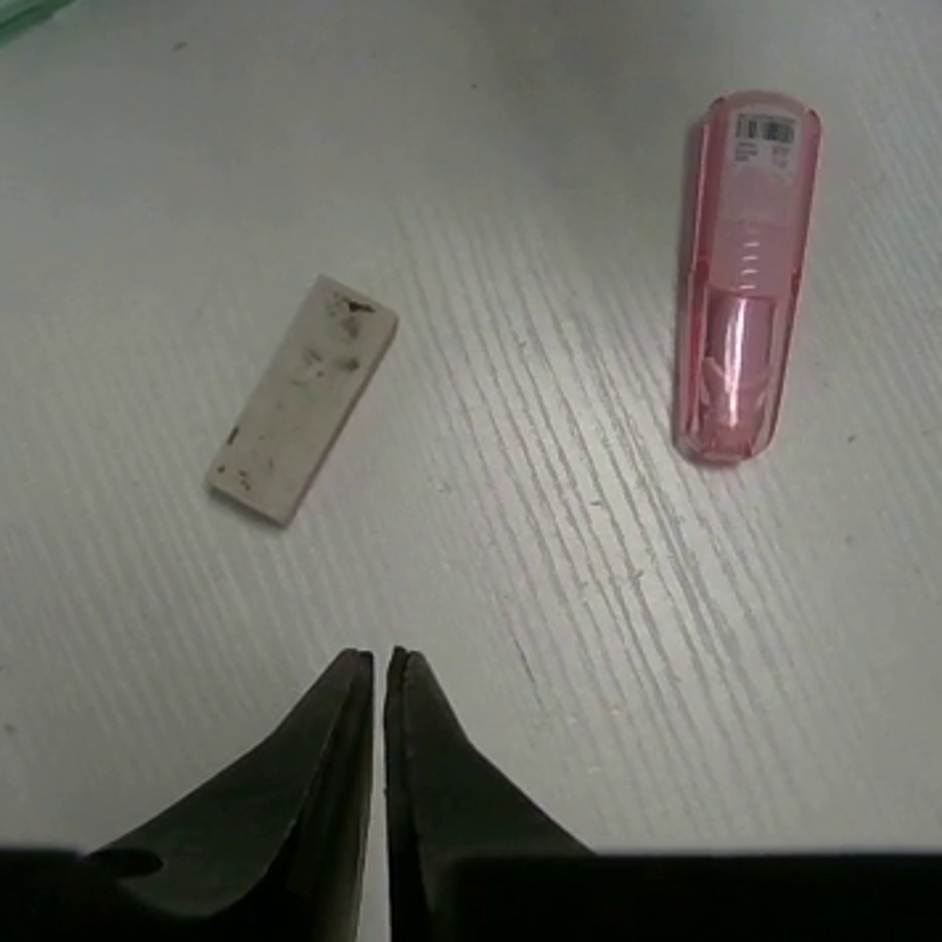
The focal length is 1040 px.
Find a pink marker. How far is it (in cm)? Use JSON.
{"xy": [760, 136], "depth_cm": 23.4}
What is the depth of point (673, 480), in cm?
24.1
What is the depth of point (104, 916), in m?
0.033
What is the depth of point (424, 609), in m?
0.238
